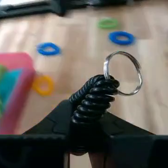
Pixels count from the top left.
**What's the camera depth reading for the spot at pixel 120,16 in inches?**
17.5 inches.

**What's the camera depth reading for the spot at pixel 149,13 in inches?**
17.3 inches.

**What's the camera depth reading for the spot at pixel 77,62 in inches?**
13.8 inches.

**What's the camera depth reading for the spot at pixel 70,59 in inches?**
14.1 inches.

**What's the camera depth reading for the spot at pixel 86,21 in inches?**
17.6 inches.

**What's the camera depth reading for the spot at pixel 90,125 in inches?**
3.0 inches.

